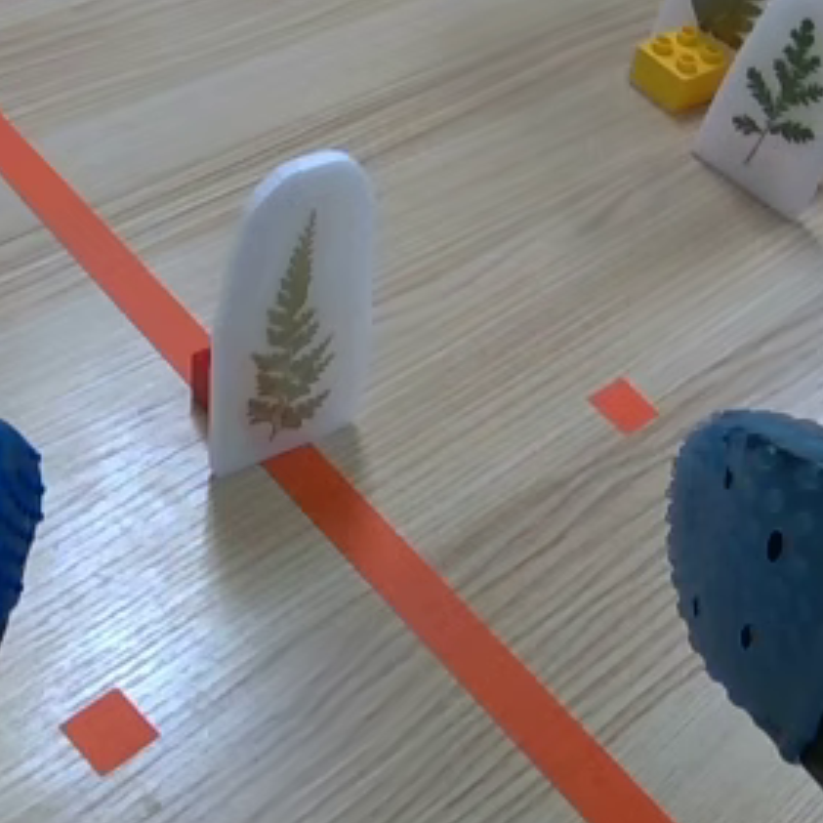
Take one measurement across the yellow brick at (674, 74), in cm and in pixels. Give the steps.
Physical span ≈ 4.1 cm
Edges: (659, 106), (697, 30)
Apparent span = √((697 - 659)² + (106 - 30)²) = 85 px
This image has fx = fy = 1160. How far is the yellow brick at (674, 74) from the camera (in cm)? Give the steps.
Depth = focal length · physical span / apparent span = 1160 · 4.1 / 85 = 56.0 cm
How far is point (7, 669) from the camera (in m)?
0.331
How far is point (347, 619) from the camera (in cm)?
35.1
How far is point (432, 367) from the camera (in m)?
0.422
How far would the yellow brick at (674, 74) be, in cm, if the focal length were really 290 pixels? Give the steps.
Depth = focal length · physical span / apparent span = 290 · 4.1 / 85 = 14.0 cm
